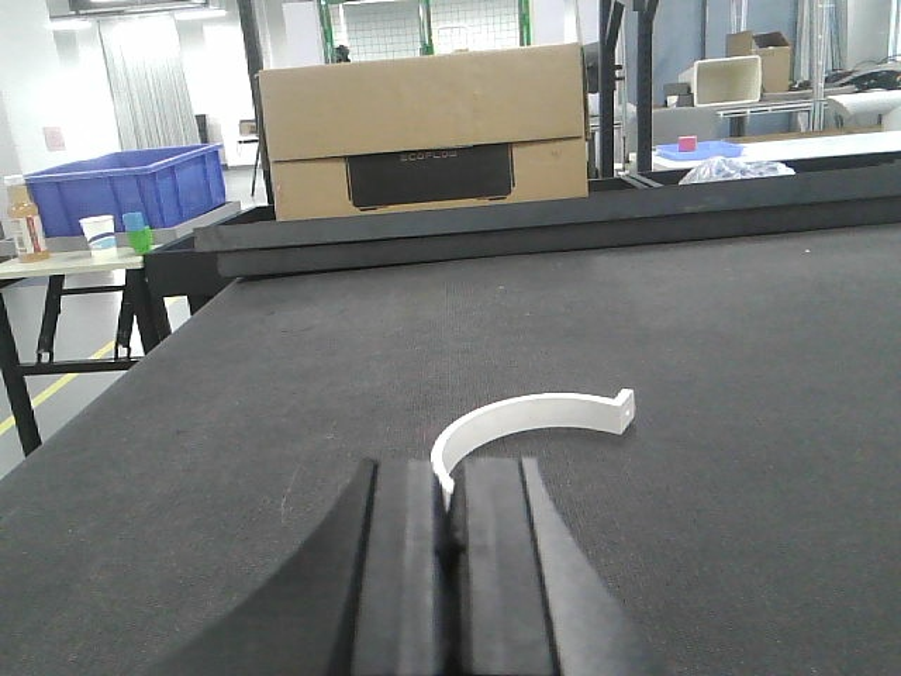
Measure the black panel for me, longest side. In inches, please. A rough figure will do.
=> 10 in
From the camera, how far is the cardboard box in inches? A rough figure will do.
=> 39 in
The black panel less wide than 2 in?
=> No
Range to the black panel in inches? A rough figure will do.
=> 40 in
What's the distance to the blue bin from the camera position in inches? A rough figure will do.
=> 64 in
